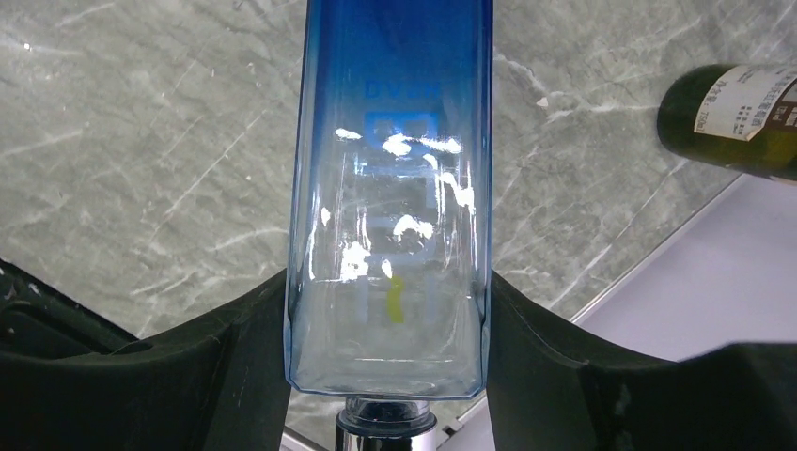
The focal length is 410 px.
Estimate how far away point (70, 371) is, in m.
0.044
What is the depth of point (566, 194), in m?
0.332
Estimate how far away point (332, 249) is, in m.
0.114
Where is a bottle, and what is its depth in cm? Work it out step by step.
Location: (728, 103)
Endpoints: (726, 167), (729, 64)
Apparent size = sqrt((729 - 726)^2 + (167 - 64)^2) = 103 px
Actual size ≈ 7.3 cm
Distance from the camera = focal length * actual size / apparent size = 410 * 7.3 / 103 = 29.1 cm
